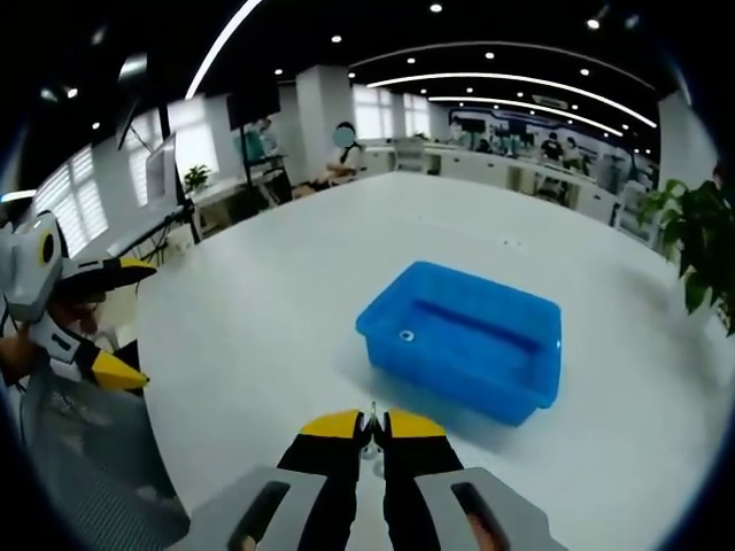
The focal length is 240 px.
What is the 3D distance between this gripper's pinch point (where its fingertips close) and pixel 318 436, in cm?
5.5

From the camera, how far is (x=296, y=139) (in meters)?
3.89

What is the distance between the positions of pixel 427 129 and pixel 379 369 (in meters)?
6.78

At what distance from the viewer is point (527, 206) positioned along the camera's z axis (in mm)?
624

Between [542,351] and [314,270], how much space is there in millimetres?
330

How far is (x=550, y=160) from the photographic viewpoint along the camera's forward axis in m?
3.26

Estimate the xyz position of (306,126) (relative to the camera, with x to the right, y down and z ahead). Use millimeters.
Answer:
(-1114, -2920, 3394)

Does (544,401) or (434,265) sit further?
(434,265)

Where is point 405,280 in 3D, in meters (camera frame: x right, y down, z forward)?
(0.037, -0.014, 0.251)

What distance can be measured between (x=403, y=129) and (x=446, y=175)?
148.61 inches

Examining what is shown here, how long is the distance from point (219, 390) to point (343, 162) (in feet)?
7.69

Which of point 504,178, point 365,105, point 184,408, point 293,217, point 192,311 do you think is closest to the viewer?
point 184,408

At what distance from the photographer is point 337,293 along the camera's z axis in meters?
0.32

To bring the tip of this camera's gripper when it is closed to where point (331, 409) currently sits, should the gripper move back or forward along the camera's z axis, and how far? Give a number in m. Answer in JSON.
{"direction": "forward", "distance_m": 0.063}

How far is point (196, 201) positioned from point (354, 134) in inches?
61.18

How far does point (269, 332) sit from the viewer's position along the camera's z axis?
0.27 m

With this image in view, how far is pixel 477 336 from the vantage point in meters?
0.24

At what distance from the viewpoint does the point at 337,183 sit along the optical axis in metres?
2.09

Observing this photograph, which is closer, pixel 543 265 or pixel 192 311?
pixel 192 311

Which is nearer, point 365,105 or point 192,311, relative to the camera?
point 192,311

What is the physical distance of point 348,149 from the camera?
2022mm

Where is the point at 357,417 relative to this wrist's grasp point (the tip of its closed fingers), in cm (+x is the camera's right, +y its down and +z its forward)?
(-0.9, -0.9, -3.1)

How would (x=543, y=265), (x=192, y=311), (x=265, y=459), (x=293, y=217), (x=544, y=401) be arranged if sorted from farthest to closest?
(x=293, y=217), (x=543, y=265), (x=192, y=311), (x=265, y=459), (x=544, y=401)

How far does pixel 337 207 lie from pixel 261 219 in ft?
0.75

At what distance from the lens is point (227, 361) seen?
234 millimetres

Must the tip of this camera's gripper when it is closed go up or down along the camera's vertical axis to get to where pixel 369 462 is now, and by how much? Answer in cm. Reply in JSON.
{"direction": "down", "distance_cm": 6.3}

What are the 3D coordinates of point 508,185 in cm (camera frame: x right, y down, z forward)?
(146.1, -115.4, 208.4)
